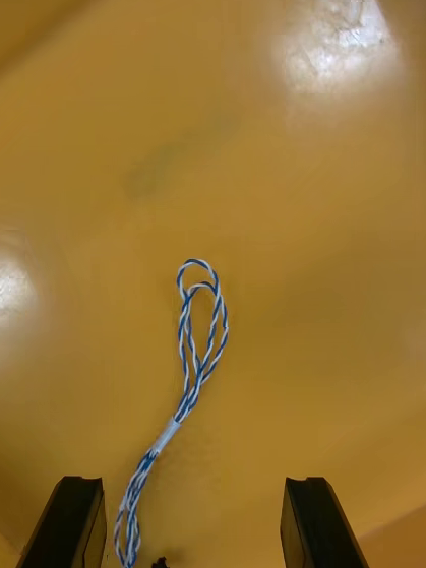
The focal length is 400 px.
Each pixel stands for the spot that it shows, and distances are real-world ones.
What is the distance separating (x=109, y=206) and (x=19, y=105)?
0.052 m

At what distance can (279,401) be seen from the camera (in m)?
0.183

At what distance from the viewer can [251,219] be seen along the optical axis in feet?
0.549

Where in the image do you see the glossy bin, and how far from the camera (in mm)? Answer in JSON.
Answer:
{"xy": [316, 172], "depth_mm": 165}

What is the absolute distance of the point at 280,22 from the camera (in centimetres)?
15.4

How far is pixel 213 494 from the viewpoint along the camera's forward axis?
7.50 inches

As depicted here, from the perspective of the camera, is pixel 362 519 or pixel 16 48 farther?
pixel 362 519

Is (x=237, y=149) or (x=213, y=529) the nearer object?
(x=237, y=149)

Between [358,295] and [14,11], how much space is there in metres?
0.171

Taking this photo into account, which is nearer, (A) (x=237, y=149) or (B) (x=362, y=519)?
(A) (x=237, y=149)

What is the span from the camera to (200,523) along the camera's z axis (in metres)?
0.193

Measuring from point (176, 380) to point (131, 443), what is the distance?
0.126ft

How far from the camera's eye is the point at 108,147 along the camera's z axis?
16.0 cm

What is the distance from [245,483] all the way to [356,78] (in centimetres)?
18.2

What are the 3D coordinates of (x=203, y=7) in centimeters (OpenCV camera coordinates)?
(-0.4, -10.4, 15.2)

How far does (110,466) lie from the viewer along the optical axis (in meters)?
0.186

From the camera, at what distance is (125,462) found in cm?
18.6

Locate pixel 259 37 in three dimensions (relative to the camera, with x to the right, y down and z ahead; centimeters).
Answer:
(1.8, -9.4, 15.5)
